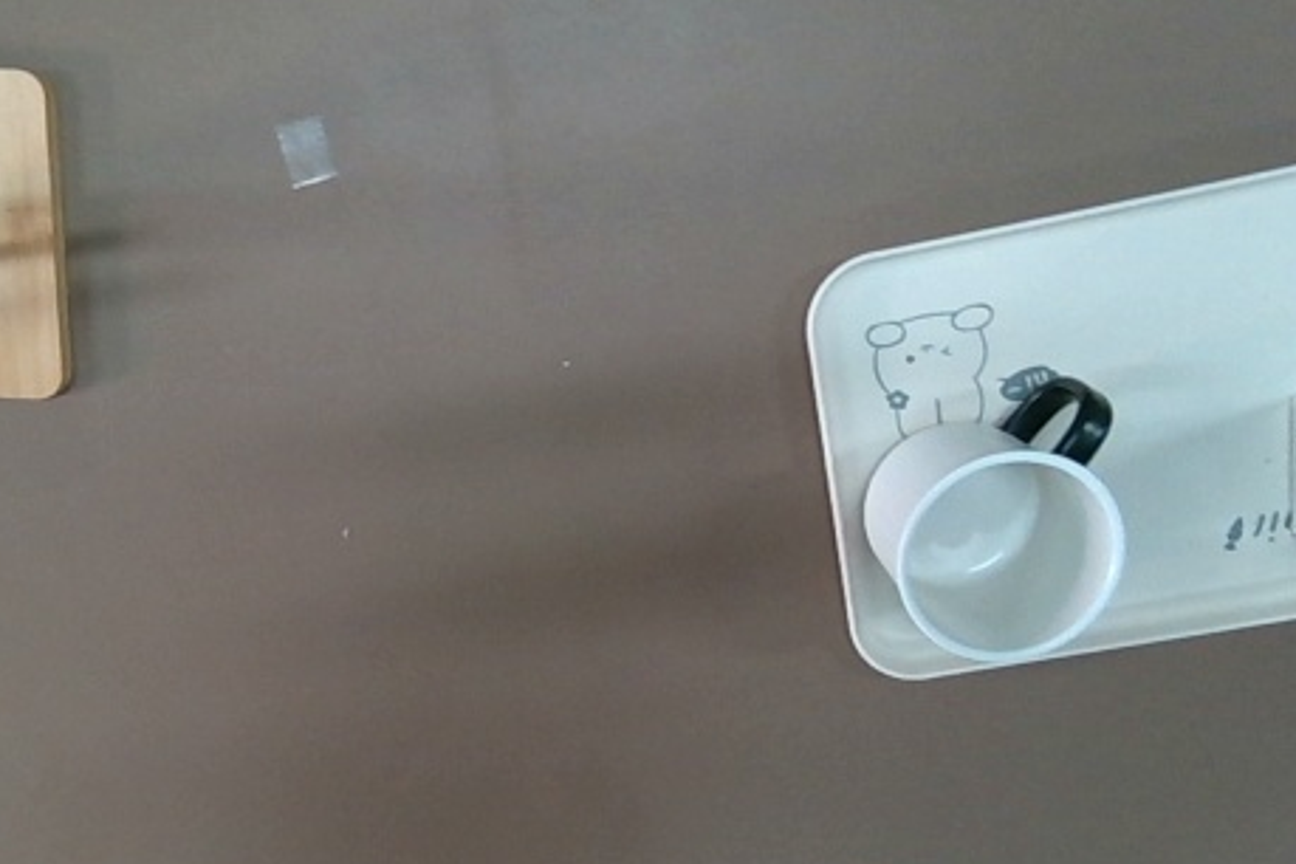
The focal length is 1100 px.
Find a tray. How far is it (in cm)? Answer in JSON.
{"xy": [1209, 303], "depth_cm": 50.7}
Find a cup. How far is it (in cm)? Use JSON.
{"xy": [998, 532], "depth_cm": 54.6}
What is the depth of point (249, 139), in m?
0.527
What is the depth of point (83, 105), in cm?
52.9
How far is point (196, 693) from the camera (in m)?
0.606
